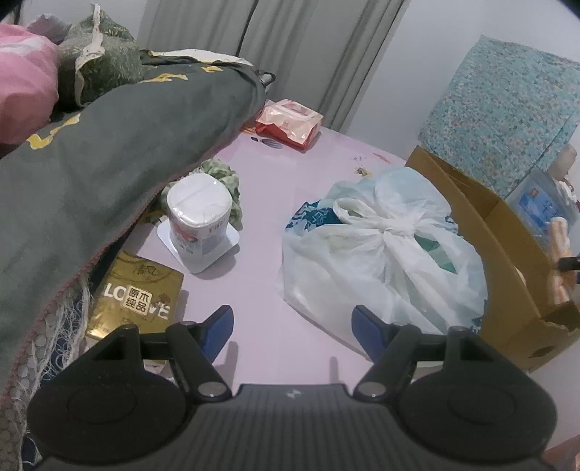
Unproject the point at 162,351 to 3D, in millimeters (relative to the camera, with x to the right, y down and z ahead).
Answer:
(-48, 38, 87)

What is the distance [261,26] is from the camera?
5.642ft

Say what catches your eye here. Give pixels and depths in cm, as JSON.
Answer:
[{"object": "box", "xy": [508, 275], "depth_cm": 21.0}, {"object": "grey curtain", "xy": [290, 47], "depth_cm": 185.9}, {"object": "lilac sheet", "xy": [276, 188], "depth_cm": 36.6}, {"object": "red-and-pink wipes pack", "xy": [288, 125], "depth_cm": 48.0}, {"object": "tied white bag", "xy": [381, 250], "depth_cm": 22.4}, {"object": "wrapped white pack", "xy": [198, 217], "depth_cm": 18.2}]

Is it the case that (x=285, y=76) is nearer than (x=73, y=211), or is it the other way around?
(x=73, y=211)

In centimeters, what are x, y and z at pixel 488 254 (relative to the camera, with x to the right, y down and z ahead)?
(21.7, 0.8, 24.4)

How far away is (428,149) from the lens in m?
1.741

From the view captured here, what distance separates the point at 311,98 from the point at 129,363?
2.494 metres

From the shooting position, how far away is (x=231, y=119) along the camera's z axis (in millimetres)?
402

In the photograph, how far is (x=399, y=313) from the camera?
206 mm

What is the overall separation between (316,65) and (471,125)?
1362 mm

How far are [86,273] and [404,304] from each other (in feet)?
0.801

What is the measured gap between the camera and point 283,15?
5.442 ft

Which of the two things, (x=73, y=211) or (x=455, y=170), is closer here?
(x=73, y=211)

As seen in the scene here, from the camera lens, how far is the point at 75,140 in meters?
0.170

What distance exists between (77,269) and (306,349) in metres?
0.183

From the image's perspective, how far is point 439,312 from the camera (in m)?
0.193

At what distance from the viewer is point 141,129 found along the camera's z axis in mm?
227

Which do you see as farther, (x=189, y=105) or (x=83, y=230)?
(x=189, y=105)
